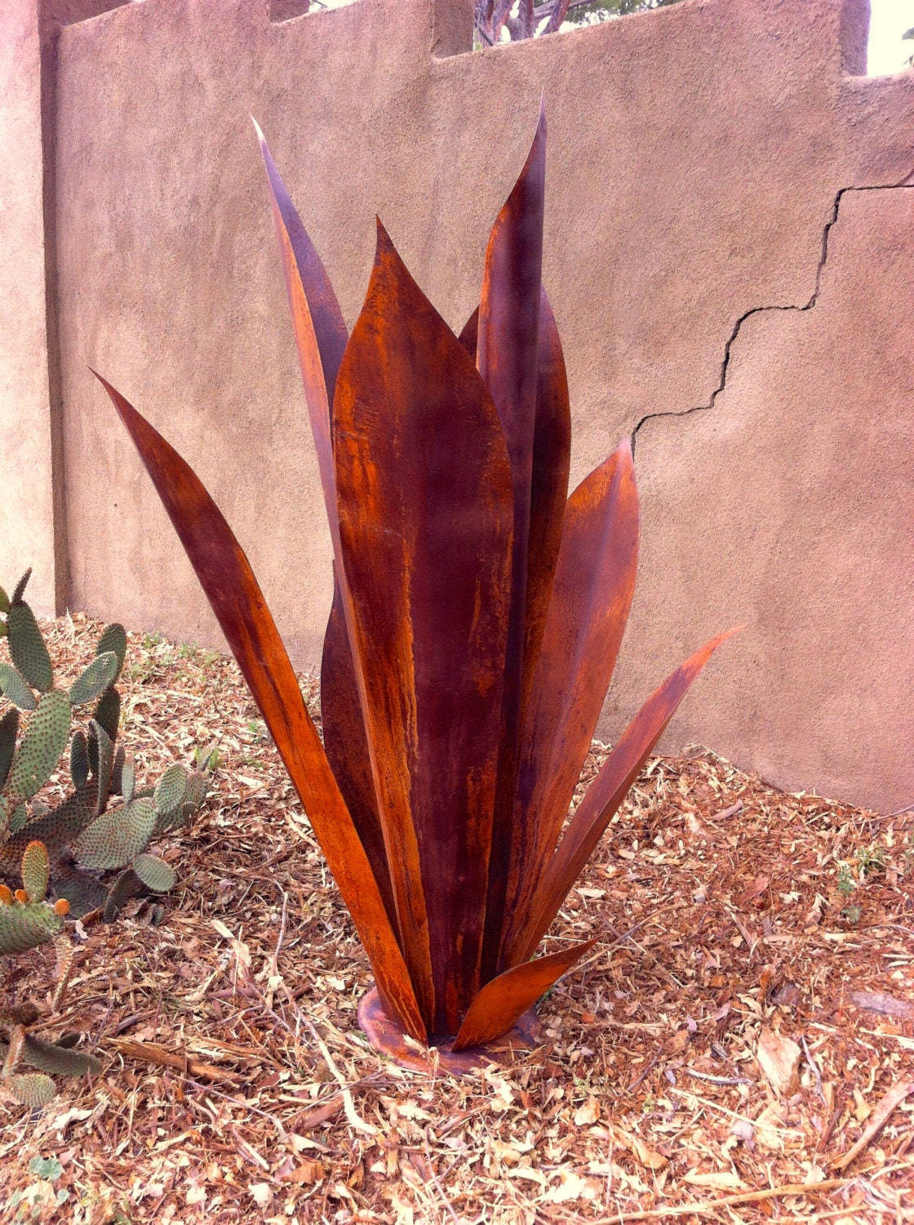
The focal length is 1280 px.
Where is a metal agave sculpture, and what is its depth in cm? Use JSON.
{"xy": [440, 626], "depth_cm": 158.5}
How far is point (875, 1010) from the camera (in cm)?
196.7
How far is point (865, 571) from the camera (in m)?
2.585
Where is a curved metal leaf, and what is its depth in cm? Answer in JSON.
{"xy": [425, 615], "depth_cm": 158.1}
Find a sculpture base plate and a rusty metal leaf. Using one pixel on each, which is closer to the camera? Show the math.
Sculpture base plate: at (442, 1046), depth ≈ 184.4 cm
Rusty metal leaf: at (519, 436), depth ≈ 162.8 cm
Compare the depths: 162.8 < 184.4
Closer: rusty metal leaf
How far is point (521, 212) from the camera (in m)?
1.574
